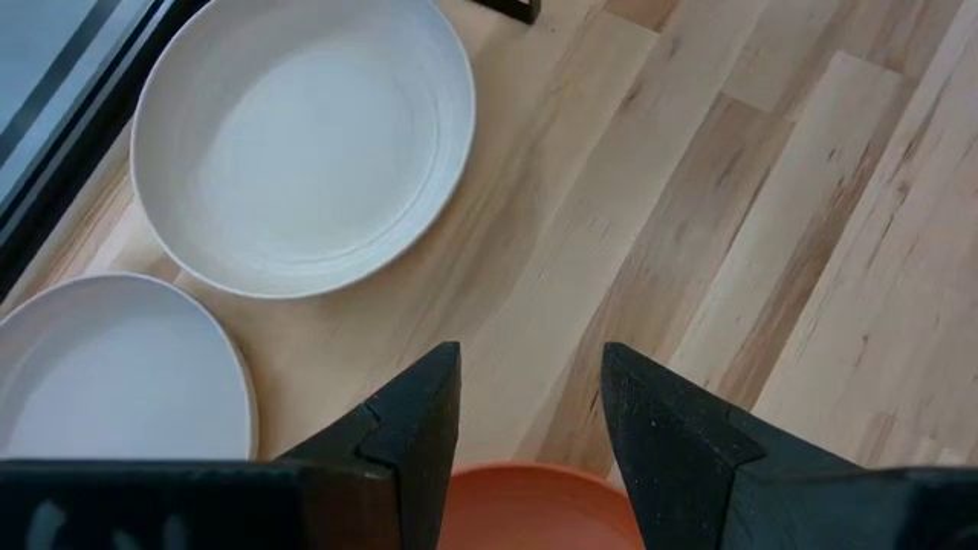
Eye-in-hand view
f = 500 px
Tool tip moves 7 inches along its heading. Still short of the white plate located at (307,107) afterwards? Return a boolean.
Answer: true
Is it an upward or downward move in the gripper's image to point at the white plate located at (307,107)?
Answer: up
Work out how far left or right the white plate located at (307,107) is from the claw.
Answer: left by 4.9 inches
